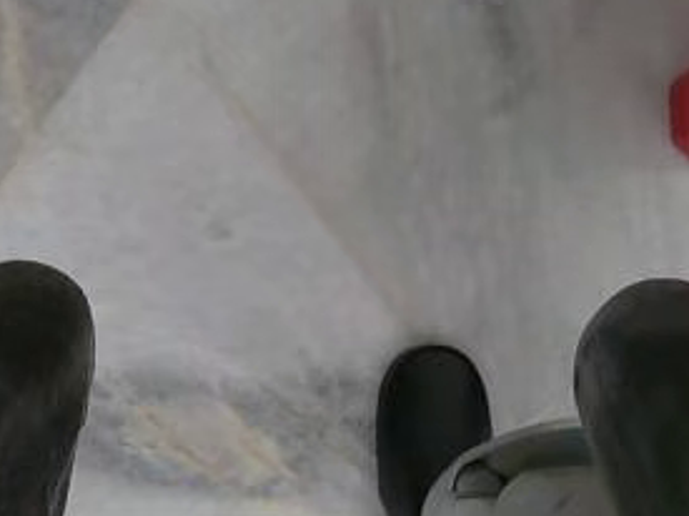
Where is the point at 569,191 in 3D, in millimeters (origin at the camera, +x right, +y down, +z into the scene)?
(140, -40, 648)

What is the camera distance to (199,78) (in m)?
0.637

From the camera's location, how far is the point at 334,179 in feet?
2.100

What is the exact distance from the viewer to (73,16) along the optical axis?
0.633 metres

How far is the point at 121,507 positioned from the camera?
0.624 meters

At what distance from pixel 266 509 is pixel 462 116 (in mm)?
277

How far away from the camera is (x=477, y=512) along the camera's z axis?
283 millimetres

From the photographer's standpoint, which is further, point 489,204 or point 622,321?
point 489,204

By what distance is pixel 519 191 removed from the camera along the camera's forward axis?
64.6cm

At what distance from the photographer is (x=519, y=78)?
0.650 metres

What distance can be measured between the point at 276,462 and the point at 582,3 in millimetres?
349

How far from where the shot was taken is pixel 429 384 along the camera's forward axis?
62.0cm

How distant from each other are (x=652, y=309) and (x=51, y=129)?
1.914ft

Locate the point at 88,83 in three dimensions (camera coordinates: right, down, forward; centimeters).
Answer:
(-16.4, -11.0, 63.3)

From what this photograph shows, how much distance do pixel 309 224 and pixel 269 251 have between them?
31 millimetres

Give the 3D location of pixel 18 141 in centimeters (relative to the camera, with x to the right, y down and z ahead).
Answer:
(-20.9, -7.3, 62.9)

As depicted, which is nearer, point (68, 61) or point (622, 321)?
point (622, 321)

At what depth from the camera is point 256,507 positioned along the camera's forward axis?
0.630 m

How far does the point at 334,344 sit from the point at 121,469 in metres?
0.156

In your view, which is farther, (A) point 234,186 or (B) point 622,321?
(A) point 234,186

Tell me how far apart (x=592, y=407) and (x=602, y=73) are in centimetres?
58.0
